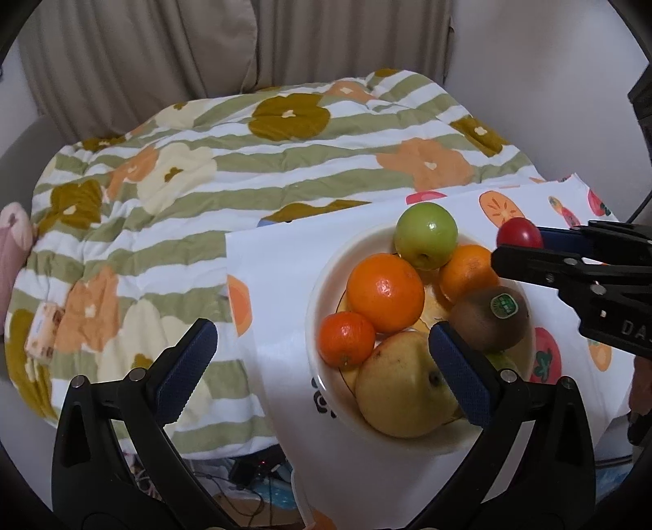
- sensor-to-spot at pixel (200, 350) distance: 9 centimeters
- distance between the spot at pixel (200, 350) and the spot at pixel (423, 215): 17 centimeters
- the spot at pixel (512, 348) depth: 16 centimeters
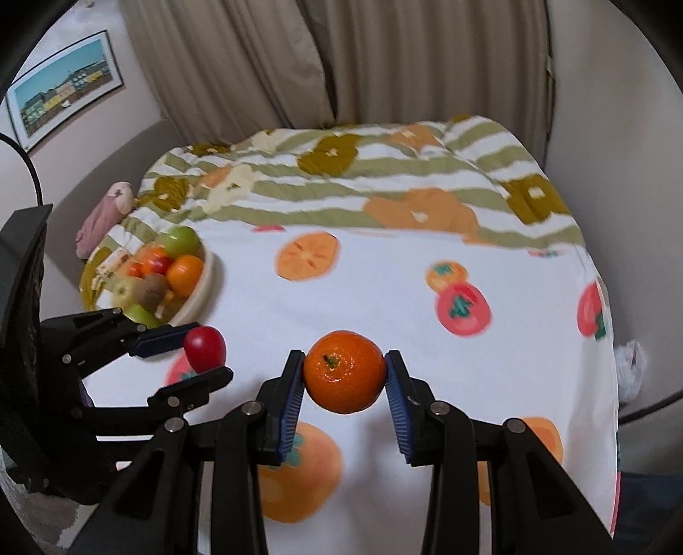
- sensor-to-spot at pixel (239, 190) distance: 85 centimeters
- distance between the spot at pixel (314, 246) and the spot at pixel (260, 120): 124 centimeters
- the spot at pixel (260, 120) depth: 113 centimeters
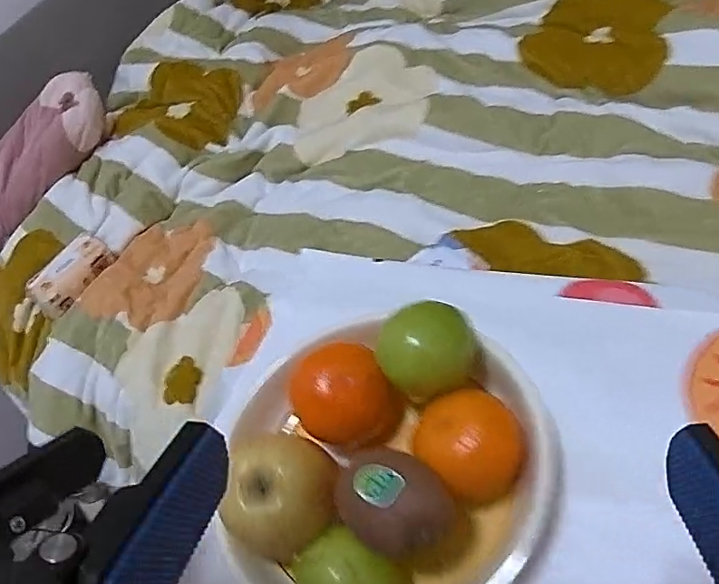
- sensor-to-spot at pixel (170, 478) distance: 9 centimeters
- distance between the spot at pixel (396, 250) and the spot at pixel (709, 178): 40 centimeters
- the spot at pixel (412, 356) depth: 28 centimeters
